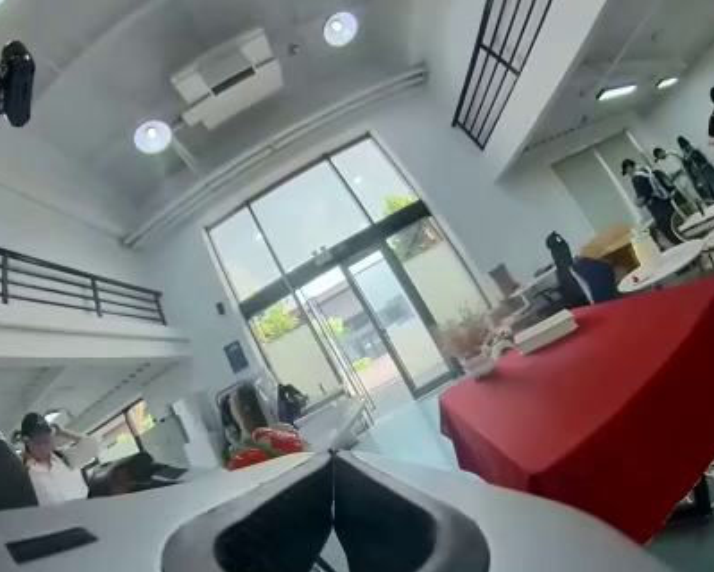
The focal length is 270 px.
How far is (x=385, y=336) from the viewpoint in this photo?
401.3 cm

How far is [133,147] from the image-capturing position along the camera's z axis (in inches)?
137.11

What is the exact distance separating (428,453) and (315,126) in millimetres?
4898

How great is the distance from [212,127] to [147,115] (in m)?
1.079

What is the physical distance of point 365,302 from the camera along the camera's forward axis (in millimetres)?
4149

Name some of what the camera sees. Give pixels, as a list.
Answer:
- red table (623,390)

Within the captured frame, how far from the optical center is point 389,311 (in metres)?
4.103

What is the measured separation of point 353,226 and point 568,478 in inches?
171.77

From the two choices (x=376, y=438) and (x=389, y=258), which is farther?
(x=389, y=258)

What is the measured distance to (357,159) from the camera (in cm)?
478.2

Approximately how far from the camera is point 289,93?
446.4cm

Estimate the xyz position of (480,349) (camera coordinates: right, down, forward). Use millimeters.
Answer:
(443, 217, 906)

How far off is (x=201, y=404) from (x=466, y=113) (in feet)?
20.417

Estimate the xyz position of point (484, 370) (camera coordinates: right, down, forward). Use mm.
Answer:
(451, 288, 878)

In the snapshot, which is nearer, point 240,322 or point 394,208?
point 240,322

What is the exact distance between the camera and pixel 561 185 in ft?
13.391

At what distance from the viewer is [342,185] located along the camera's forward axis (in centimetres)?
465.2

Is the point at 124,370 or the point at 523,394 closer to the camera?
the point at 523,394
